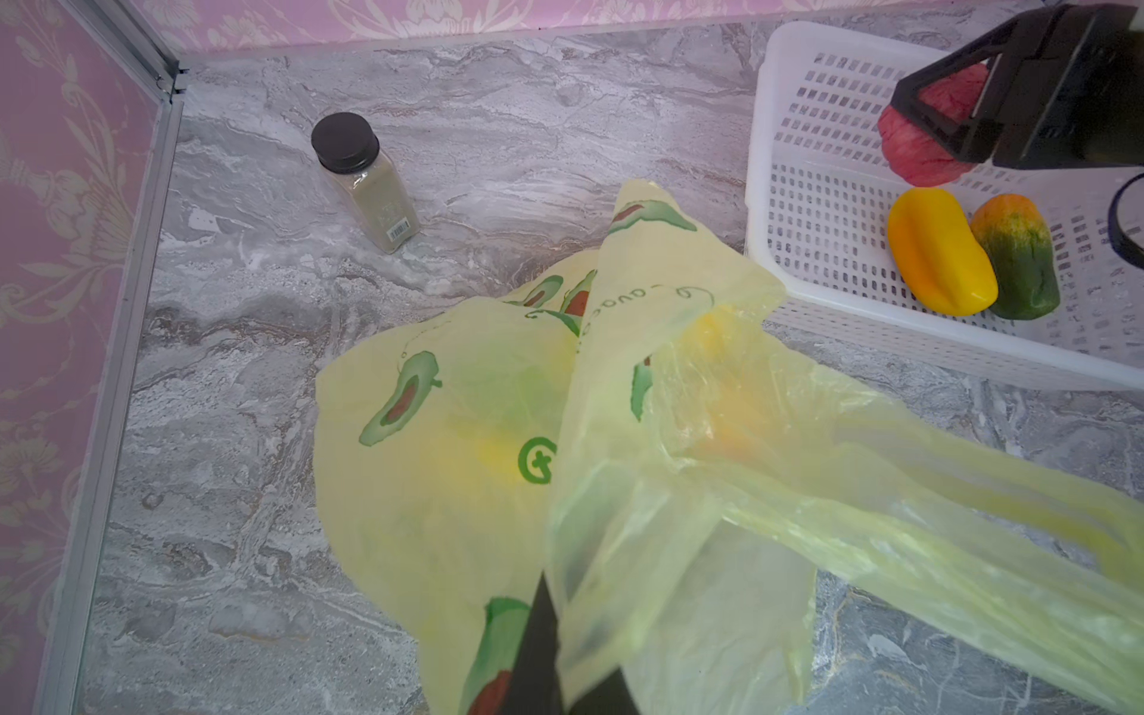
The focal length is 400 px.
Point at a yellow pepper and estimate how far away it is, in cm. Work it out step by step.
Position in the image: (939, 254)
Opposite edges: (904, 193), (971, 314)
Size in the image = √((971 − 904)² + (314 − 193)²) = 138 px
Physical size ≈ 12.0 cm
Depth = focal length × physical size / size in the image = 400 × 12.0 / 138 = 34.8 cm
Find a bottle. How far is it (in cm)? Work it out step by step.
Position in the image: (343, 140)
Opposite edges: (344, 193), (392, 163)
Size in the image = √((392 − 344)² + (193 − 163)²) = 57 px
Physical size ≈ 4.2 cm
Depth = focal length × physical size / size in the image = 400 × 4.2 / 57 = 29.5 cm
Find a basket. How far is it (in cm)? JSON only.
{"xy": [824, 187], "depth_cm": 42.7}
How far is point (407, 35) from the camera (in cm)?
48.9
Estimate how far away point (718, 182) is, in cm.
42.4
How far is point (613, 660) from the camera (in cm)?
6.5
